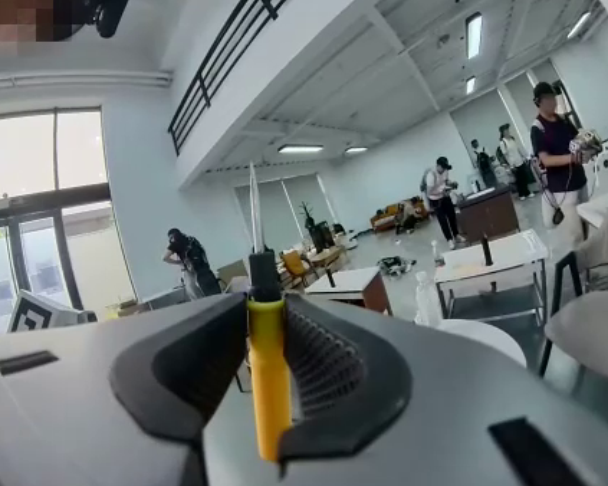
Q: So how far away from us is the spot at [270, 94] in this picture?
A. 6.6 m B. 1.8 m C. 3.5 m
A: B
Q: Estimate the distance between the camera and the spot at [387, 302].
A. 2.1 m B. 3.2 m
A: A
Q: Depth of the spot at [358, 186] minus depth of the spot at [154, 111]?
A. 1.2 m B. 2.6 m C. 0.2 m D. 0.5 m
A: B
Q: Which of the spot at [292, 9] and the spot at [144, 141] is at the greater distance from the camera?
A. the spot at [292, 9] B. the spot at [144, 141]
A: B
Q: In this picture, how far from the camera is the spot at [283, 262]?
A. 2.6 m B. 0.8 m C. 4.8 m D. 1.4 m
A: C
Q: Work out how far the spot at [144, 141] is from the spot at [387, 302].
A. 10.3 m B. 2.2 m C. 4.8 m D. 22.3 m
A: C
